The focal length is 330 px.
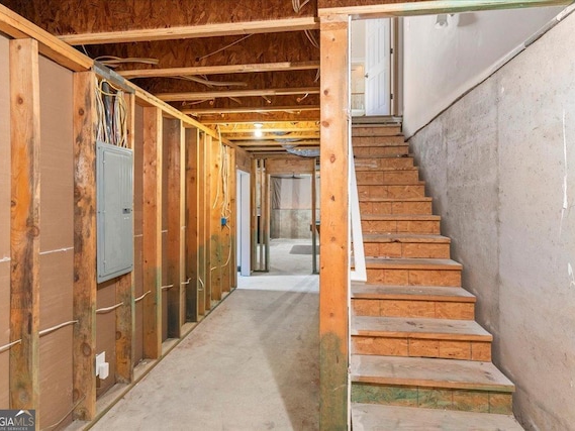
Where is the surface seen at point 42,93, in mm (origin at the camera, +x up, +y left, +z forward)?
(625, 1250, 1712)

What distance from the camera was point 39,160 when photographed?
64.1 inches

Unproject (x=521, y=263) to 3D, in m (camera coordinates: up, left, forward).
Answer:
(-0.25, -1.19, 1.65)

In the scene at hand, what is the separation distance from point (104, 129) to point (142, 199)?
0.68 m

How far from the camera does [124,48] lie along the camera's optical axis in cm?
226

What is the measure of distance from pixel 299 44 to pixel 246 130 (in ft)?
6.48

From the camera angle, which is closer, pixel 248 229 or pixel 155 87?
pixel 155 87

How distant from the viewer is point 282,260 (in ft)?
24.0

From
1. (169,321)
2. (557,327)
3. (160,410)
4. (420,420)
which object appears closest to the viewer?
(557,327)

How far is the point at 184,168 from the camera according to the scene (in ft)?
10.3

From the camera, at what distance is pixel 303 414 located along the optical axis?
79.1 inches

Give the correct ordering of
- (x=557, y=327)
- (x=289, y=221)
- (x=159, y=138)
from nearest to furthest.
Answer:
(x=557, y=327), (x=159, y=138), (x=289, y=221)

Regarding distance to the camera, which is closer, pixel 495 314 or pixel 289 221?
pixel 495 314

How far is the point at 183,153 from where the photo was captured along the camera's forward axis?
10.2 feet

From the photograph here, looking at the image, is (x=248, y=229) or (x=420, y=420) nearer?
(x=420, y=420)

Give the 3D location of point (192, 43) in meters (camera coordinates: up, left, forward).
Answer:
(1.14, 0.63, 2.20)

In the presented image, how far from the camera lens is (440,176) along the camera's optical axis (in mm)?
2869

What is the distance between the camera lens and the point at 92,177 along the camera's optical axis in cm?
193

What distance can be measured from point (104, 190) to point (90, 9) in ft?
3.19

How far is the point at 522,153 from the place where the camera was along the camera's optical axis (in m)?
1.64

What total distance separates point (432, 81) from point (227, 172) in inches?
108

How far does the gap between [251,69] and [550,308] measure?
83.3 inches

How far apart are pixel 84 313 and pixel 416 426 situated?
189 centimetres
